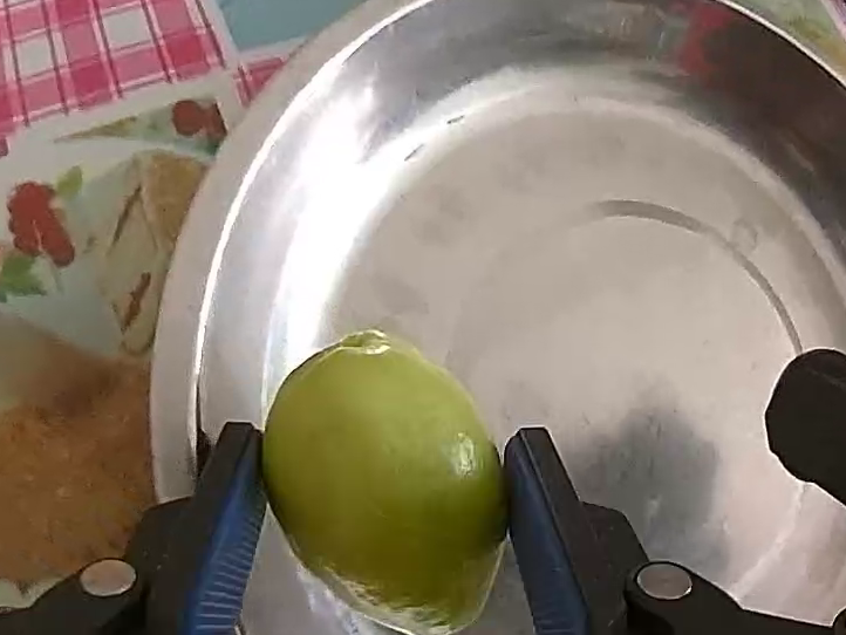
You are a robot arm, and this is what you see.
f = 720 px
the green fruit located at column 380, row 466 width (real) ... 3.5 cm.
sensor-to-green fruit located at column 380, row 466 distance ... 10.1 cm.
